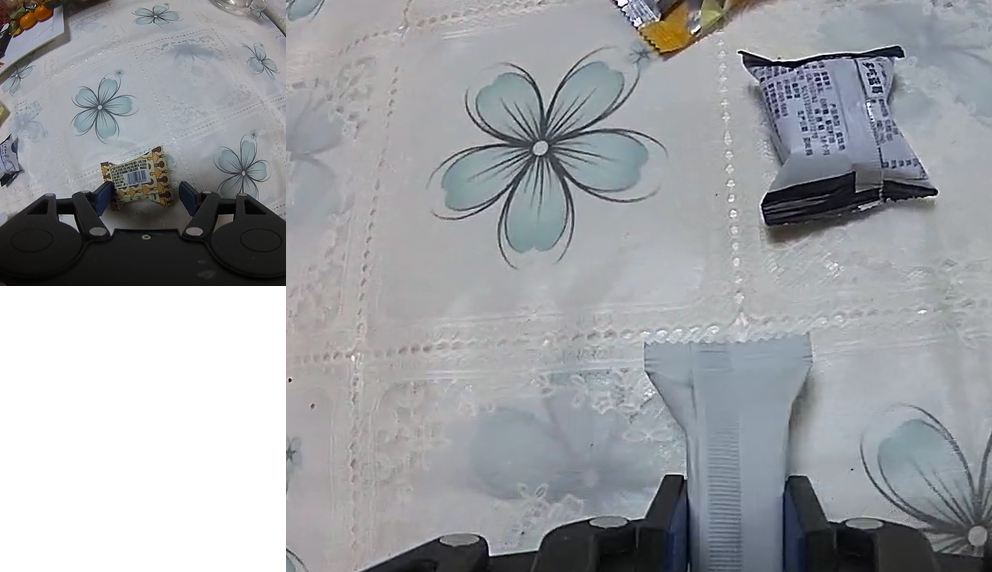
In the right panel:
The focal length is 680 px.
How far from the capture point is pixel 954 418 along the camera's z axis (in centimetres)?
17.5

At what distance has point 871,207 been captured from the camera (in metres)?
0.199

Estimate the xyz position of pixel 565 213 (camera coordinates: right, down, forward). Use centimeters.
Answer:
(-2.4, -2.3, 21.7)

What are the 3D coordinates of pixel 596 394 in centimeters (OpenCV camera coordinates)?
(-1.3, 3.1, 19.6)

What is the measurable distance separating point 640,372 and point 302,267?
134 mm

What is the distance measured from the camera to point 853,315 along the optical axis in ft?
0.623

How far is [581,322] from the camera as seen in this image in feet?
0.670

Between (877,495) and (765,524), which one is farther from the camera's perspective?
(877,495)

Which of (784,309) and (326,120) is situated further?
(326,120)

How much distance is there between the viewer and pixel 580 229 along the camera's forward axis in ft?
0.703

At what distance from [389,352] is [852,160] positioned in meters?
0.156

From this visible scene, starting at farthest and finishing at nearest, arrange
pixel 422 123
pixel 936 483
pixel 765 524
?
pixel 422 123 > pixel 936 483 > pixel 765 524

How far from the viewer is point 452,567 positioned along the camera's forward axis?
0.091 m

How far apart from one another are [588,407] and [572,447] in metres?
0.012

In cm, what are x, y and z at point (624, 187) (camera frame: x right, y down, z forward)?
(-0.5, -3.2, 21.7)

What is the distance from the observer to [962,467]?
0.556 feet

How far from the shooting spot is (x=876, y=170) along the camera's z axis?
7.26 inches

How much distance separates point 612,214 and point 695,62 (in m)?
0.063

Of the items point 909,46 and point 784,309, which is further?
point 909,46

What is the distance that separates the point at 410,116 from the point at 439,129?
16mm

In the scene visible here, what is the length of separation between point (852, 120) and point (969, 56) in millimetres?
71

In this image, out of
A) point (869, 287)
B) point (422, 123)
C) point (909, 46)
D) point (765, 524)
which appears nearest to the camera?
point (765, 524)

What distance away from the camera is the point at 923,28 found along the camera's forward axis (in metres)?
0.218
